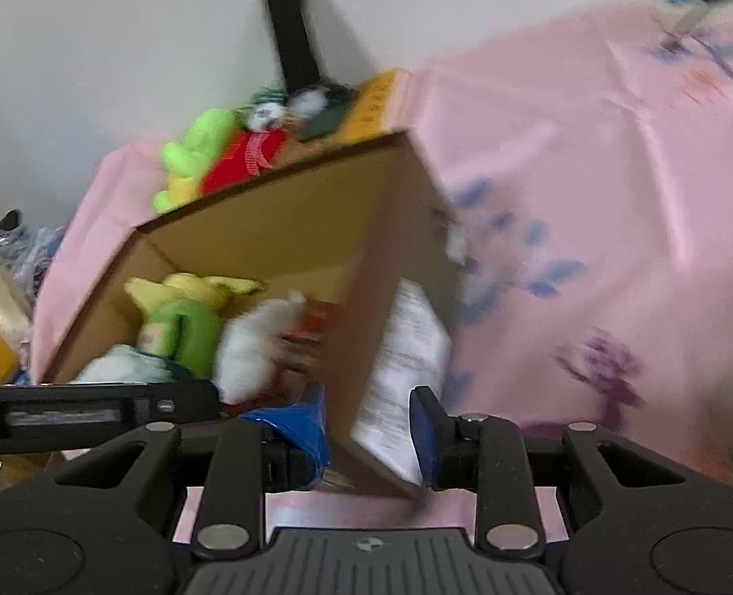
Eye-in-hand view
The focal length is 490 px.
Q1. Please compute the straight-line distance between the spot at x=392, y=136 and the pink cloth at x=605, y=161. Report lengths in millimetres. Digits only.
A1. 175

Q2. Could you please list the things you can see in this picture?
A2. I can see a black gripper, an open cardboard box holding soft toys, more colourful toys behind it, and a pink patterned cloth.

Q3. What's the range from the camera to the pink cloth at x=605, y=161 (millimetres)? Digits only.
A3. 348

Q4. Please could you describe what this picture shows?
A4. A black gripper is held over an open cardboard box of soft toys, which sits on a pink patterned cloth with a few more colourful items behind it.

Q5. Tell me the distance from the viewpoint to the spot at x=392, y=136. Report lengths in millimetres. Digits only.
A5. 310

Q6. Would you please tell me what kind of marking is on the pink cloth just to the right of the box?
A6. Blue leaf-like shapes

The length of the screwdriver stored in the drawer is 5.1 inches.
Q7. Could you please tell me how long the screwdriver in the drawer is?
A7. The screwdriver in the drawer is 5.1 inches long.

